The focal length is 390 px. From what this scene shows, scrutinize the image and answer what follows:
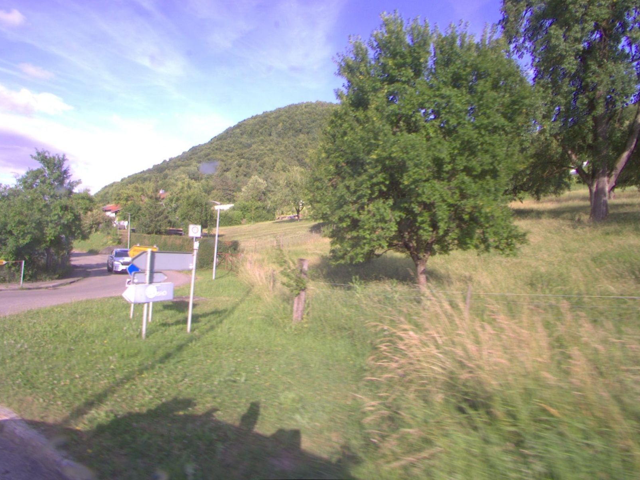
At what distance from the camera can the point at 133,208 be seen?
55777 mm

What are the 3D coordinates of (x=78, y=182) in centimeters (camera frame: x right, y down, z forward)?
(-1365, -314, 2168)

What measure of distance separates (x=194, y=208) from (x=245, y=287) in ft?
102

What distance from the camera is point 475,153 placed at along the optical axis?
11451mm

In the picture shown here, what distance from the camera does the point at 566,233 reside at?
21.1 meters

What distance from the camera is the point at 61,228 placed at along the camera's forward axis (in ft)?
65.0

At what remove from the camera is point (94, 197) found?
21.5 m

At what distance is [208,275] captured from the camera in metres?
23.8

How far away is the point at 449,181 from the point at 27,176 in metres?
20.7

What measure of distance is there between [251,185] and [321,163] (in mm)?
66584

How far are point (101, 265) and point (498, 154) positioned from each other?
32.1m

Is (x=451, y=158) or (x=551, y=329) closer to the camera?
(x=551, y=329)

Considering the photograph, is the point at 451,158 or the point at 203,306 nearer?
the point at 451,158

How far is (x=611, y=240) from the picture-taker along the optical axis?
18.1 metres

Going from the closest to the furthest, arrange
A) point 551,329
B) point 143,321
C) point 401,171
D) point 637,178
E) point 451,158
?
point 551,329
point 143,321
point 451,158
point 401,171
point 637,178

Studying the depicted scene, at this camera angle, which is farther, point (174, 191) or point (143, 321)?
point (174, 191)

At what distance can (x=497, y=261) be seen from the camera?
57.0 feet

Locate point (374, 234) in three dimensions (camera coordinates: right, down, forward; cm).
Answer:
(135, -13, 984)

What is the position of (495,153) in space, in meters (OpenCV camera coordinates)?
(4.47, -2.13, 10.24)

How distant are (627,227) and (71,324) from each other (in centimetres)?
2357

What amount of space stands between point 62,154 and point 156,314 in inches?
631

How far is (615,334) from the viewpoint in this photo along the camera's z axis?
6.44m

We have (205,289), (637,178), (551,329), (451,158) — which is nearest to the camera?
(551,329)
